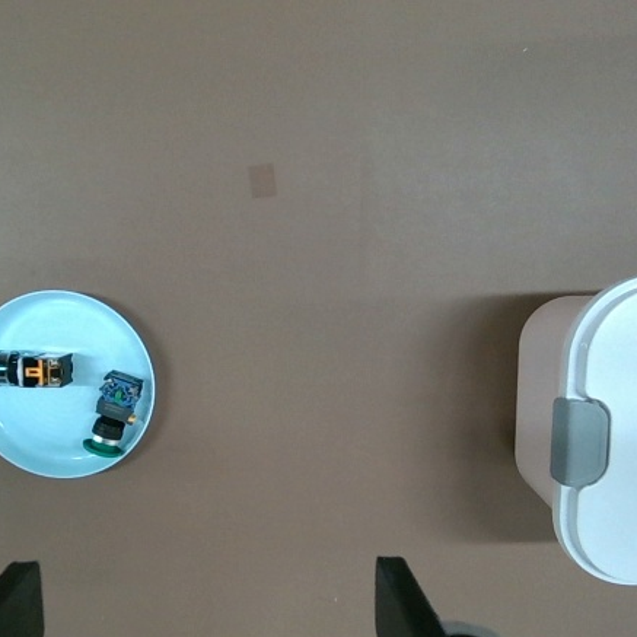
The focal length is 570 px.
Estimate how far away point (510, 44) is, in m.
0.510
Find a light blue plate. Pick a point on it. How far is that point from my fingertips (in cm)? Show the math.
Where the fingertips would meet: pixel (212, 569), depth ~ 16.4 cm
Light blue plate: pixel (37, 429), depth ~ 56.4 cm
Forward = object depth - fingertip depth = 56.4 - 16.4 = 40.0 cm
Right of the fingertips ~ -20.1 cm
Down from the fingertips ~ 1.1 cm
Distance = sqrt(forward**2 + right**2 + down**2) = sqrt(40.0**2 + (-20.1)**2 + 1.1**2) = 44.8 cm
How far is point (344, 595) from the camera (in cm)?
59.0
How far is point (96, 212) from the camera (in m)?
0.537
